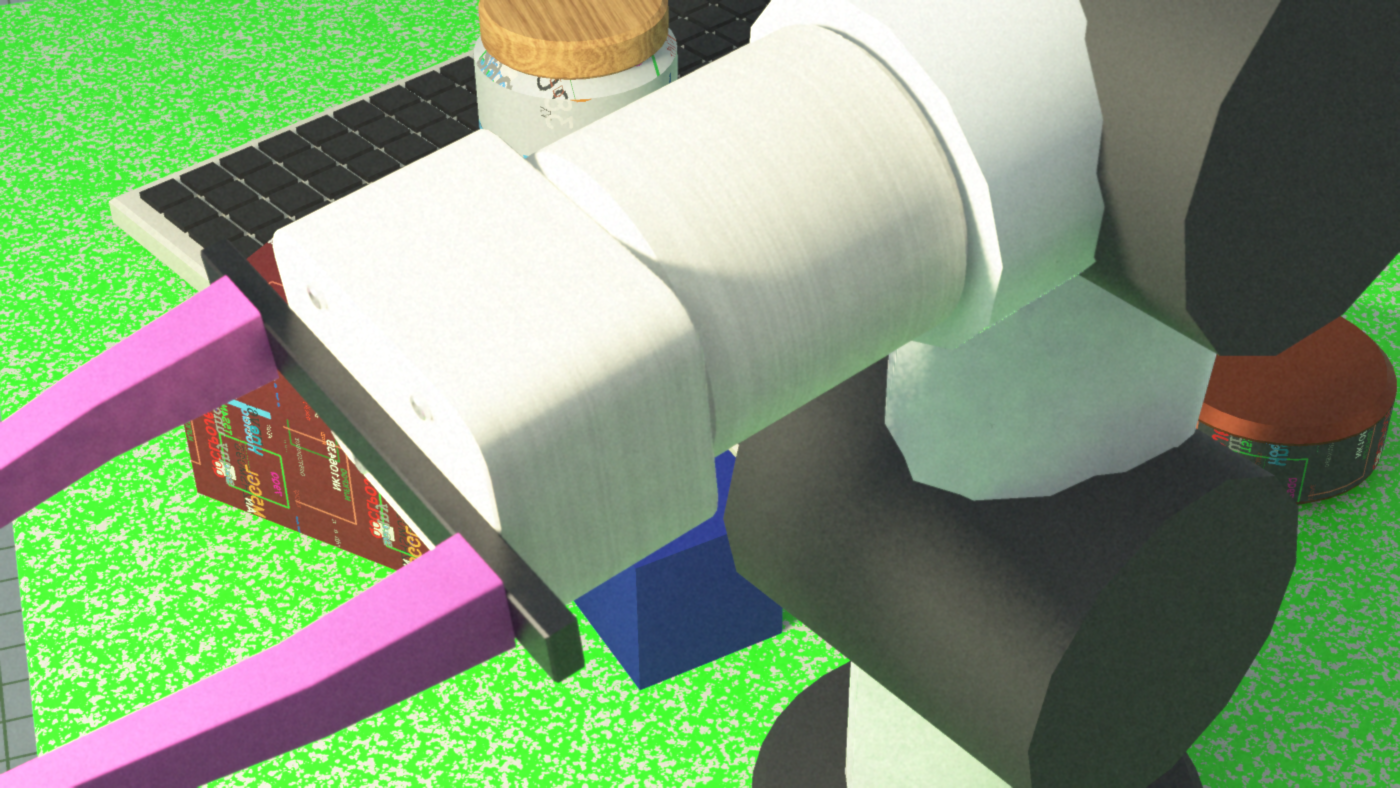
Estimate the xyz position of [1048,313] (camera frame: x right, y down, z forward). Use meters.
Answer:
(0.076, -0.018, 0.471)

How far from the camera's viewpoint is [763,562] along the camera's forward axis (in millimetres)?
549

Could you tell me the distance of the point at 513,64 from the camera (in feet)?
2.478

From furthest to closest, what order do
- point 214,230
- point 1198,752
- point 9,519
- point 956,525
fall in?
point 214,230, point 1198,752, point 956,525, point 9,519

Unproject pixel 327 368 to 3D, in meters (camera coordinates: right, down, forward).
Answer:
(-0.064, -0.004, 0.373)

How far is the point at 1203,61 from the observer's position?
370 mm

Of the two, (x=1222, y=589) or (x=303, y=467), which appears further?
(x=303, y=467)

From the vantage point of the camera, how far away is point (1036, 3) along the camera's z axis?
0.386 meters

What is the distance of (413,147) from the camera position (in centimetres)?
91.0

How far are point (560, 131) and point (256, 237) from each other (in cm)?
16.5

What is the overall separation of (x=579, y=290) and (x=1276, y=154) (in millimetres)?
131

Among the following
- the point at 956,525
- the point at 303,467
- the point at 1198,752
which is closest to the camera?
the point at 956,525

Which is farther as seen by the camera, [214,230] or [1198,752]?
[214,230]

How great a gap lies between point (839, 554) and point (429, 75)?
0.495 meters

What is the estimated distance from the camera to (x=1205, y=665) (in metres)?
0.533

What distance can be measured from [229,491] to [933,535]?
1.077 feet

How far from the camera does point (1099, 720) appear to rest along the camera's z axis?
0.507 m

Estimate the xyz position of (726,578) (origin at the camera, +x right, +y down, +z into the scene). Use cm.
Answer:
(0.8, 5.8, 67.5)

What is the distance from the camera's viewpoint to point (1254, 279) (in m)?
0.405

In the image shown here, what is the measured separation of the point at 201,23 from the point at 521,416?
75.0cm

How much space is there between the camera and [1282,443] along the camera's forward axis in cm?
73.0

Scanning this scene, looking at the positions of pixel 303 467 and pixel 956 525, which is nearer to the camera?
pixel 956 525

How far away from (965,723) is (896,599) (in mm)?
33
